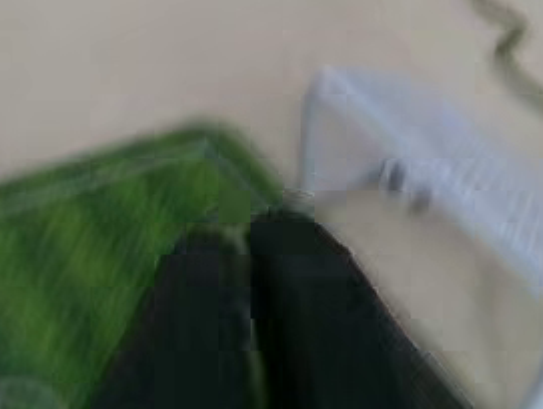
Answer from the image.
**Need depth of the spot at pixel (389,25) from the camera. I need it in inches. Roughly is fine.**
15in.

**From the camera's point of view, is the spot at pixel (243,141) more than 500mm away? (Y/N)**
N.

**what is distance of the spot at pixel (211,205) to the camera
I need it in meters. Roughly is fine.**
About 0.28m from the camera.

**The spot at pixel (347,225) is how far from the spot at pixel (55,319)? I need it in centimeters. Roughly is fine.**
About 10cm.

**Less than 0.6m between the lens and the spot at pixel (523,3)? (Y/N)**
Y.

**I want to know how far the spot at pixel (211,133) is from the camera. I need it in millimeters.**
308mm.

